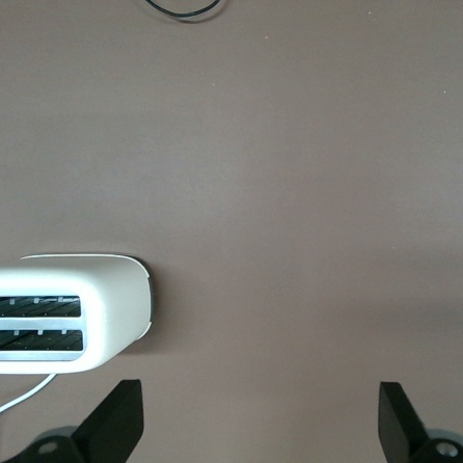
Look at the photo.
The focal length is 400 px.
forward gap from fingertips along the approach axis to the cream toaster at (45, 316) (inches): 11.3
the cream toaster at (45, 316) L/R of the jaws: left
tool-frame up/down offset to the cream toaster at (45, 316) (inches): 1.3 down
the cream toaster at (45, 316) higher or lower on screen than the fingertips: higher
